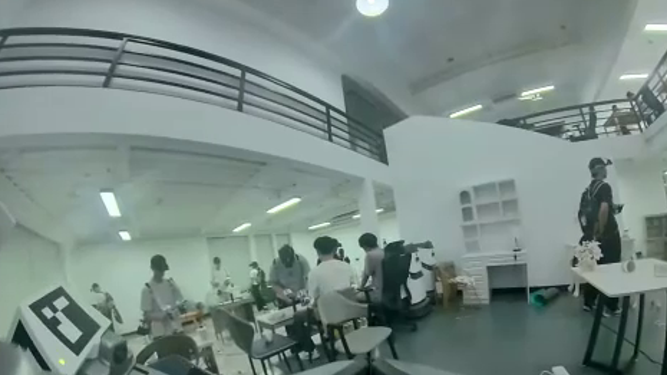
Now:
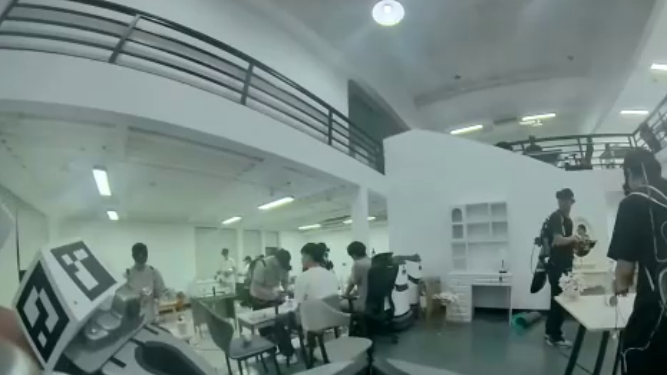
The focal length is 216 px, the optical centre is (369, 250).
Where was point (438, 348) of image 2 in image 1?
[458, 332]
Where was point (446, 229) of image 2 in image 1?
[456, 212]
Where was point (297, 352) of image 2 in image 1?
[318, 347]
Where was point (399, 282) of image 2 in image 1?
[413, 270]
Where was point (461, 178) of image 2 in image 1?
[465, 160]
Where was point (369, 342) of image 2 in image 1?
[389, 331]
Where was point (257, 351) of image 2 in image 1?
[279, 349]
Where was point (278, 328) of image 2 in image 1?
[298, 325]
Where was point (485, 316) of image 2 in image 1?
[503, 297]
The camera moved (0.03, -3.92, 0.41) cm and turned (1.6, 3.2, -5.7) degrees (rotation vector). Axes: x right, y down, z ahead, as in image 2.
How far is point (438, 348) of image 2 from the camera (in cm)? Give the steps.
In image 1: (458, 332)
Lens distortion: too large to triangulate
Depth: about 259.1 cm
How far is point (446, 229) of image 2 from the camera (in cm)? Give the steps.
In image 1: (456, 212)
Lens distortion: small
Corrected for the turn = (456, 212) rotated by (-1.6, -3.2, 5.7) degrees = (445, 227)
Disparity in y = 227 - 229 = -2 px, too small to triangulate
Depth: about 399.5 cm
